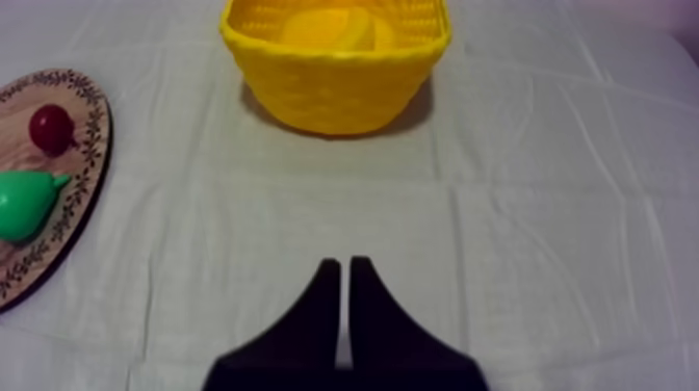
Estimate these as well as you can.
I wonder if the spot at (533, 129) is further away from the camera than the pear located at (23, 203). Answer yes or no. yes
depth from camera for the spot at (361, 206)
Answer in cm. 32.7 cm
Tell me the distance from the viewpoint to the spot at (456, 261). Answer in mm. 309 mm
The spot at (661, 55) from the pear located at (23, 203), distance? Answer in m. 0.865 m
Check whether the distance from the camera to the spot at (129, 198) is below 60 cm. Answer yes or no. yes
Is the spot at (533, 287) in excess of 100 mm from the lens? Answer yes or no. yes
